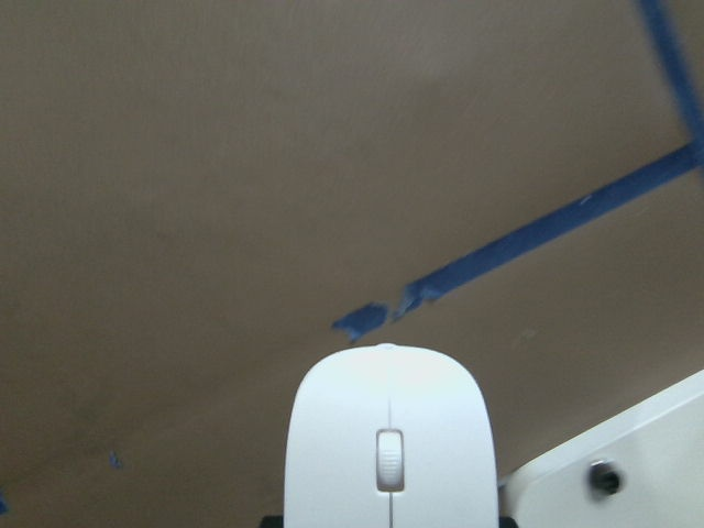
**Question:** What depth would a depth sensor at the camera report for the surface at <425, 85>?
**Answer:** about 19.4 cm

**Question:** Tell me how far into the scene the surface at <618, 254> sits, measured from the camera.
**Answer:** about 20.1 cm

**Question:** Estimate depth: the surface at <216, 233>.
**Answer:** about 19.4 cm

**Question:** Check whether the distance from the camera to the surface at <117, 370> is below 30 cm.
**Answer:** yes

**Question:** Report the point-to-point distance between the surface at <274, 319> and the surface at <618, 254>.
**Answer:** about 13.7 cm

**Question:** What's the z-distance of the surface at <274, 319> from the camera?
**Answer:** about 19.7 cm

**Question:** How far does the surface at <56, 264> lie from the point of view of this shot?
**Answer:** about 19.2 cm

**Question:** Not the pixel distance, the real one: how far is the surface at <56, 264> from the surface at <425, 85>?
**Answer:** about 15.5 cm

